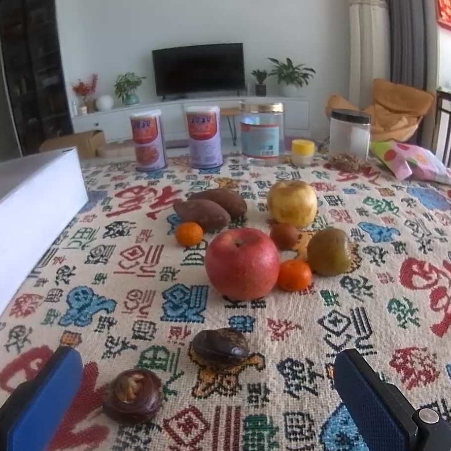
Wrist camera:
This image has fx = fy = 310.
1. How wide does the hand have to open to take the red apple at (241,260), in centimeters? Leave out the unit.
6
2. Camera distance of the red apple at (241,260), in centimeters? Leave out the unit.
24
